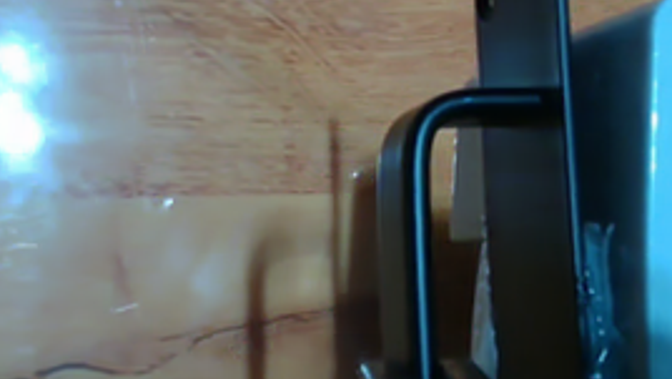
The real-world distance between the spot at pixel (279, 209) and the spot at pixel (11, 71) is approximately four inches.
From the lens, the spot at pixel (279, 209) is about fifteen inches away.
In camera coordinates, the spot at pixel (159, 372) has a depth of fourteen inches.
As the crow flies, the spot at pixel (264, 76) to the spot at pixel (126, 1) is two inches.
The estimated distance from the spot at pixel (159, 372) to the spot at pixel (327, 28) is five inches.
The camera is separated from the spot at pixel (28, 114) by fourteen inches.
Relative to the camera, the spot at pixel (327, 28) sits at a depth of fifteen inches.
